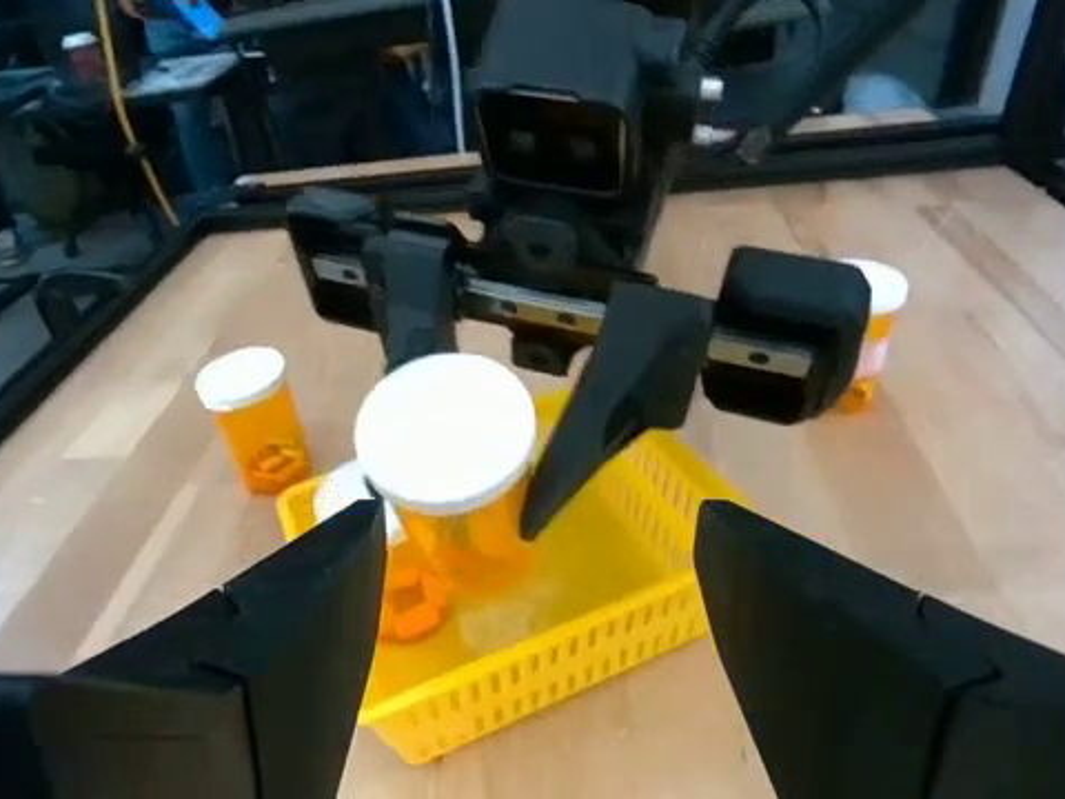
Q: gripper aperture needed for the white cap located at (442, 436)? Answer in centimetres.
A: ~4.3 cm
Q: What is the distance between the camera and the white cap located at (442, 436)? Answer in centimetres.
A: ~16.8 cm
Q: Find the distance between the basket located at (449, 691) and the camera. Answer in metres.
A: ~0.208 m
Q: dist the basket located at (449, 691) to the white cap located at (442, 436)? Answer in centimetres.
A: ~8.6 cm
